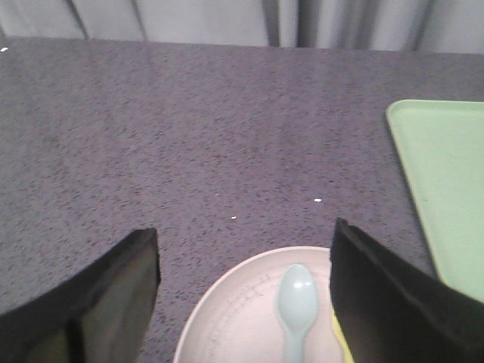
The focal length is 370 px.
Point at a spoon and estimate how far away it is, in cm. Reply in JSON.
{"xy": [297, 302], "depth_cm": 29.5}
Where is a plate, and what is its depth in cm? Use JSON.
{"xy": [242, 317], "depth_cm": 29.6}
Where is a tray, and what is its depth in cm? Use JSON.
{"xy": [447, 189], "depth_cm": 37.6}
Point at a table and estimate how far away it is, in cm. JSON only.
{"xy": [189, 135], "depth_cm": 43.6}
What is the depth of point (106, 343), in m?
0.08
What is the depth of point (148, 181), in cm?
38.8
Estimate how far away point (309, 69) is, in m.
0.53
